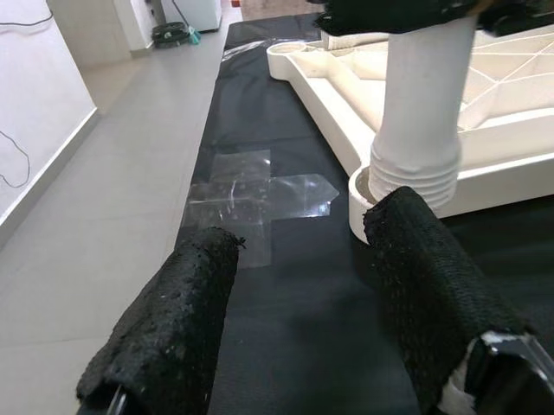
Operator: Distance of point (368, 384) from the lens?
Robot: Somewhere near 16.1 centimetres.
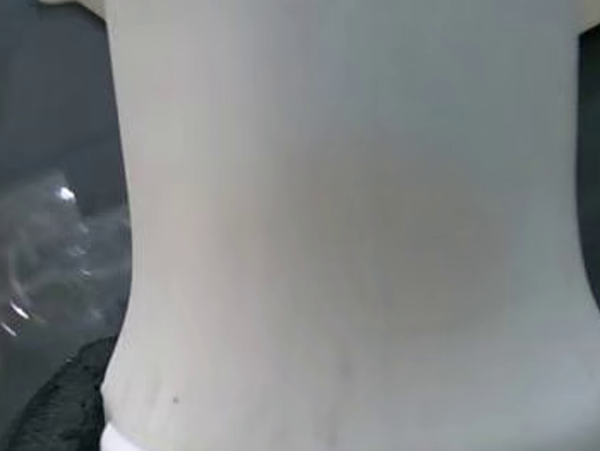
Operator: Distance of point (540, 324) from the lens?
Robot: Somewhere near 5.8 centimetres.
